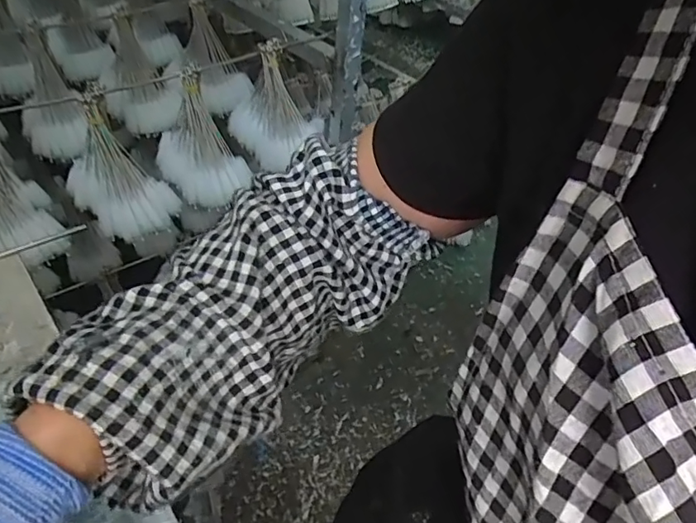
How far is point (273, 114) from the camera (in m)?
0.878
